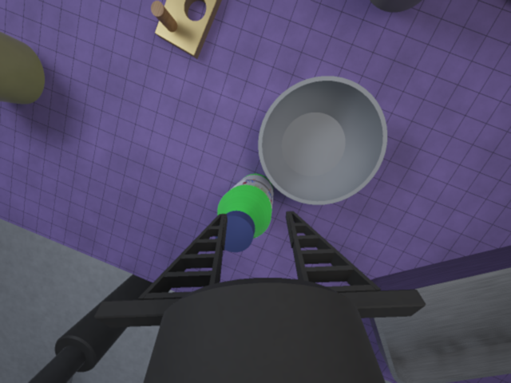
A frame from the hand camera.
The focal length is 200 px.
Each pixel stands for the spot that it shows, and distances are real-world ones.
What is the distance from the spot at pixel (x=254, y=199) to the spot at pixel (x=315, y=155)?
14.0 cm
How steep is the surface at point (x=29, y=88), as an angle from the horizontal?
86 degrees
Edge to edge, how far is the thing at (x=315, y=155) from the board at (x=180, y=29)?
13.1 cm
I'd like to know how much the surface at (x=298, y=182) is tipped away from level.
56 degrees
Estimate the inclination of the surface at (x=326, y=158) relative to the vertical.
90 degrees
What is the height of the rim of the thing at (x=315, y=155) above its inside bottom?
4.9 cm
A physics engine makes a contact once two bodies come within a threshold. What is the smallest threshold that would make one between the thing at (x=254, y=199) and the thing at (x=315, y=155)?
0.7 cm
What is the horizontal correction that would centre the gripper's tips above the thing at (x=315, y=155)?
7.3 cm
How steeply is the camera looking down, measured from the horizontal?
76 degrees
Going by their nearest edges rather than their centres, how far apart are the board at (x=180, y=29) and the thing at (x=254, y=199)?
17.1 cm
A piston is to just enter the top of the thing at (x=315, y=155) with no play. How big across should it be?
13.3 cm
